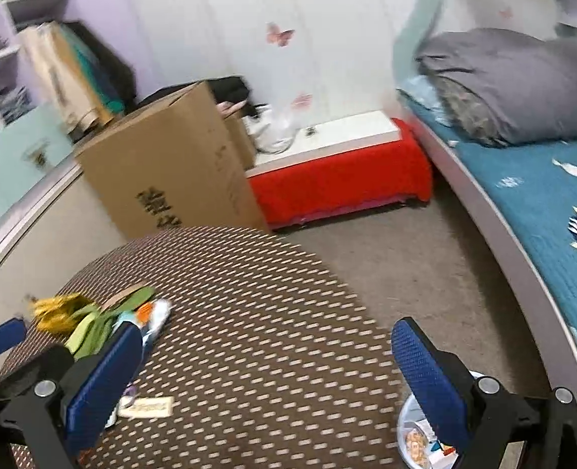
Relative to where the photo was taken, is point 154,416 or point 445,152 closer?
point 154,416

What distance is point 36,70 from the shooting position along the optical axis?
75.1 cm

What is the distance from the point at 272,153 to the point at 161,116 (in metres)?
0.65

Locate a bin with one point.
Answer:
(417, 448)

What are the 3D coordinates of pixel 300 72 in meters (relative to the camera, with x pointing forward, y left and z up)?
(1.343, -0.067, 0.770)

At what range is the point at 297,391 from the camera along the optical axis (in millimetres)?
213

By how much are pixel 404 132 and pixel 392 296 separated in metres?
0.71

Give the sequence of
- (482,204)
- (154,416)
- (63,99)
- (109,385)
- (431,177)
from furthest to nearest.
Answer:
1. (431,177)
2. (63,99)
3. (482,204)
4. (154,416)
5. (109,385)

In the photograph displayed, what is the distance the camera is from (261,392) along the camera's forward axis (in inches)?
8.61

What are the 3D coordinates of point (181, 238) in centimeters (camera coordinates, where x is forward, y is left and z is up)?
(42.6, 15.3, -0.6)

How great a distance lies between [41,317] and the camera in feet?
1.01

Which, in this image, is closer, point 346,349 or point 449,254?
point 346,349

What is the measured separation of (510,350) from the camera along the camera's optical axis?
74.4cm

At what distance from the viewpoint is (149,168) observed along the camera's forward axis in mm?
889

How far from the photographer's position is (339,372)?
21.4 centimetres

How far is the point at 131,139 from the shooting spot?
821 millimetres

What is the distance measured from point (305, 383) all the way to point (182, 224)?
0.91 m

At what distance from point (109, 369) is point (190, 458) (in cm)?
17.0
